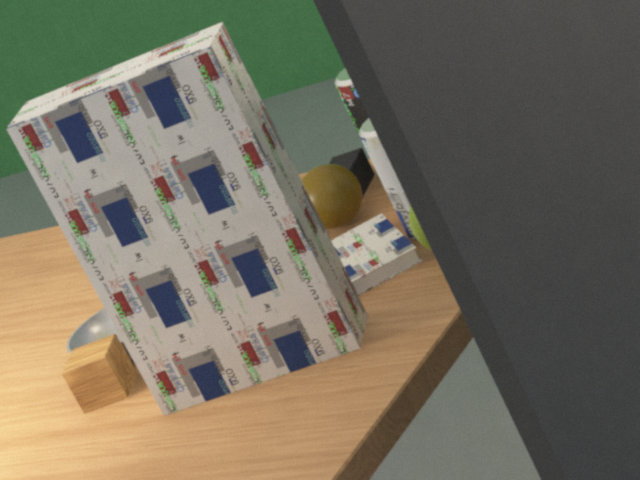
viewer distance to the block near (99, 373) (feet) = 6.1
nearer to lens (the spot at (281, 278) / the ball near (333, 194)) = spot at (281, 278)
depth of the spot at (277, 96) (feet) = 19.2
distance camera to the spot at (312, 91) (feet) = 18.8
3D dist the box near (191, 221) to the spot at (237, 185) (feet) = 0.2
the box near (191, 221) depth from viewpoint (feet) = 5.6
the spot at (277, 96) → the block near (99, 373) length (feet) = 13.2
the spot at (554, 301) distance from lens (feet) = 4.5
